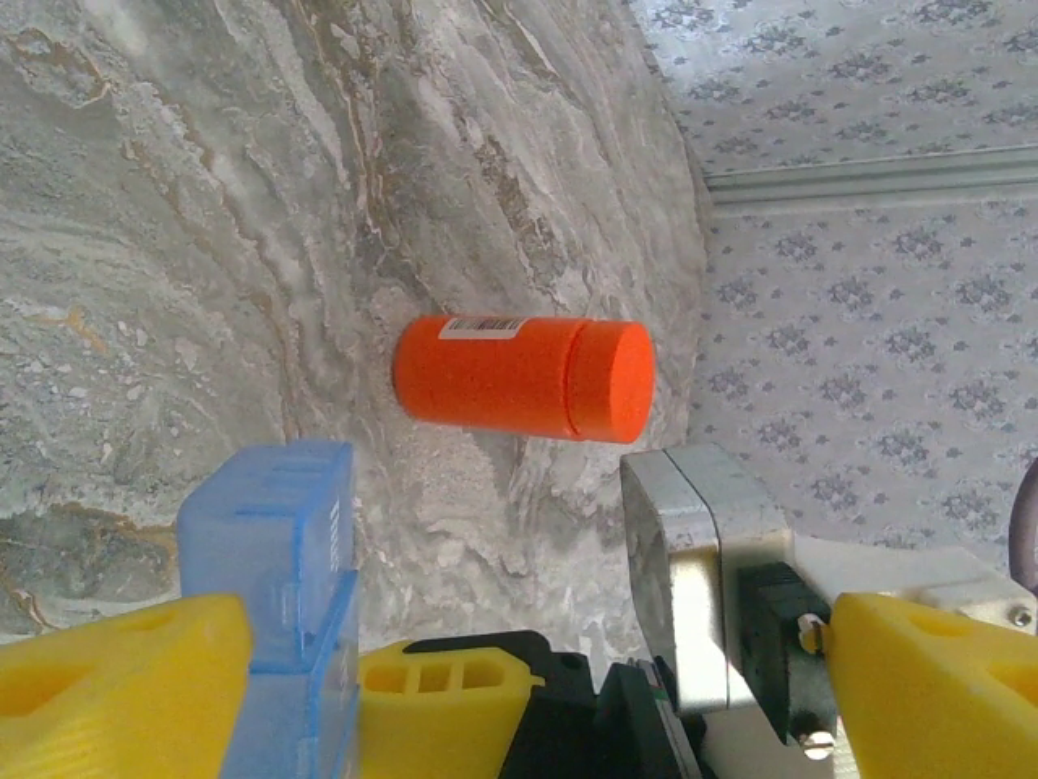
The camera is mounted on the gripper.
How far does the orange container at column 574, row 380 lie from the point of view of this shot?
0.250 m
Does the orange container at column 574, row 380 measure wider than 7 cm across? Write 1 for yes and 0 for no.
0
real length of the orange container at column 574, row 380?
0.117 m
